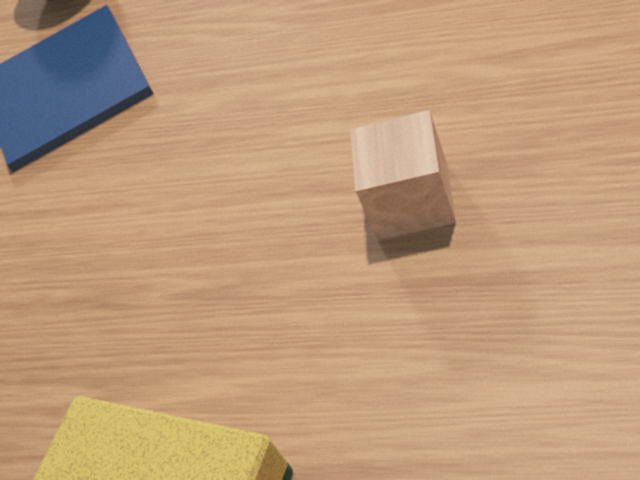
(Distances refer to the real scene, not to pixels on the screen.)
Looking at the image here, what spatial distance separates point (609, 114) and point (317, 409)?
0.609 feet

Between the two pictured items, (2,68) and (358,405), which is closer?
(358,405)

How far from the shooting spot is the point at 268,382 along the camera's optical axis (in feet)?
1.434

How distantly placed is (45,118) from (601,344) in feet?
1.088

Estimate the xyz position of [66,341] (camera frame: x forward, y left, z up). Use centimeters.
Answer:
(48.5, 11.8, -4.7)

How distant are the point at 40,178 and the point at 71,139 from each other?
0.092 ft

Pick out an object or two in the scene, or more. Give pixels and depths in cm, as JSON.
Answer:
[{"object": "block", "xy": [402, 175], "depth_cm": 43.4}]

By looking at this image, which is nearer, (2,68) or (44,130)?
(44,130)

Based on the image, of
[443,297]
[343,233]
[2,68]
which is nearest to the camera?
[443,297]

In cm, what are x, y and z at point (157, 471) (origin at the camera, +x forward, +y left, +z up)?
(39.2, 6.1, -8.7)

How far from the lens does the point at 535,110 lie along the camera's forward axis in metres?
0.480

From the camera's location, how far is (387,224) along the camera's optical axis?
455 millimetres

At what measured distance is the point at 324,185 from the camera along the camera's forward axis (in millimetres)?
493

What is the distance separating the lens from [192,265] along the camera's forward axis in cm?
48.9

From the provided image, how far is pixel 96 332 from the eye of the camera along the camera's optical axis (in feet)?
1.582

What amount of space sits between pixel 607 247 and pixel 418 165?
0.276 feet

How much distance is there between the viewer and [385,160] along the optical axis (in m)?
0.442

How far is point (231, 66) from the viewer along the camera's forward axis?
56.5 cm
